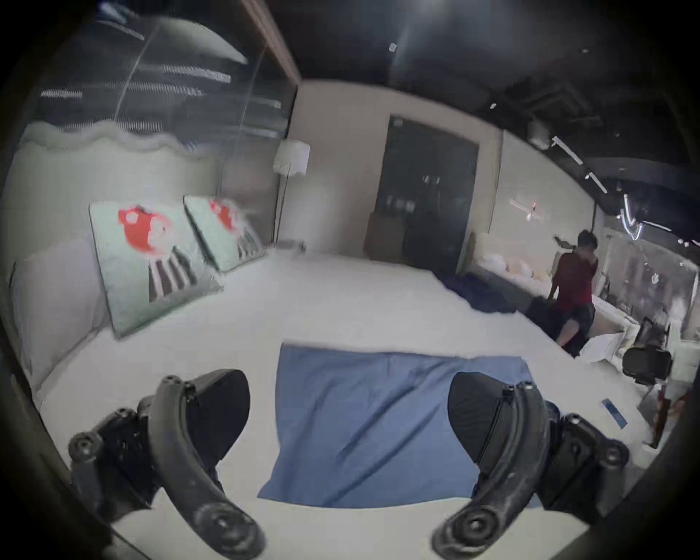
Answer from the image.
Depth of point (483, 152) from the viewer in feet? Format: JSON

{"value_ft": 7.9}

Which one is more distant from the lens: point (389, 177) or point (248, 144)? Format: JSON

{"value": "point (389, 177)"}

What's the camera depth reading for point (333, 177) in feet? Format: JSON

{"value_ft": 8.5}

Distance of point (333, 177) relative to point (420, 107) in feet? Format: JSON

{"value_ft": 5.7}

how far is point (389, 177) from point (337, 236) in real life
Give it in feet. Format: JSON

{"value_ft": 3.6}

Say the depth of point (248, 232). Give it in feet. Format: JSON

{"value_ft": 3.3}

